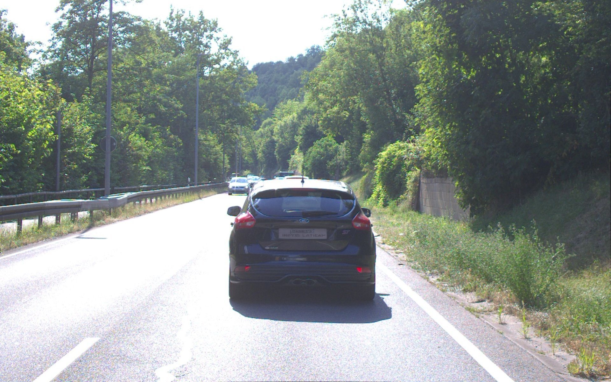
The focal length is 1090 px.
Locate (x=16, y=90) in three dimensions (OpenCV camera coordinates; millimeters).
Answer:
(-9756, -3265, 37099)

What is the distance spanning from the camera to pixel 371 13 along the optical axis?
64.0 metres

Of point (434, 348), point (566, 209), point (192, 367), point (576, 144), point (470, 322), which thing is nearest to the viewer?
point (192, 367)

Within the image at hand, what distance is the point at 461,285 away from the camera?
15394mm

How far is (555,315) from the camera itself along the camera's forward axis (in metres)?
11.2

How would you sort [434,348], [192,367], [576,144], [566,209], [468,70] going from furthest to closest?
[468,70] → [576,144] → [566,209] → [434,348] → [192,367]

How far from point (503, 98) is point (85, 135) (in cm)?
2475

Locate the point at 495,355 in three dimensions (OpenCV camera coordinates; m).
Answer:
(1.63, 1.42, 9.27)

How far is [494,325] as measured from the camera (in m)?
11.2

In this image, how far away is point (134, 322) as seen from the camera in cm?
1119

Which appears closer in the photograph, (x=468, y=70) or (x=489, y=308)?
(x=489, y=308)

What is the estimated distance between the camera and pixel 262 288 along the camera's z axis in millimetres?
12726

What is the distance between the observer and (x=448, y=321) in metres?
11.6

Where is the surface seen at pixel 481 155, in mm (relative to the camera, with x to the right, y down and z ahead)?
(3979, -692, 24296)

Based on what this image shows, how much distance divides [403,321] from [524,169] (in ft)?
41.3

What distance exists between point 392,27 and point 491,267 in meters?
49.7

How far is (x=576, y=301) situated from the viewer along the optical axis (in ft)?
38.2

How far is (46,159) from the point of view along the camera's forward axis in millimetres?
38870

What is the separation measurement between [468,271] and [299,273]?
14.5 ft

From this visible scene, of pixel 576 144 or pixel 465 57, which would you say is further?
pixel 465 57

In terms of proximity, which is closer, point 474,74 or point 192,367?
point 192,367

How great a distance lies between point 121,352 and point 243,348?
106 cm

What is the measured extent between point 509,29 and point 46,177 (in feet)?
75.6
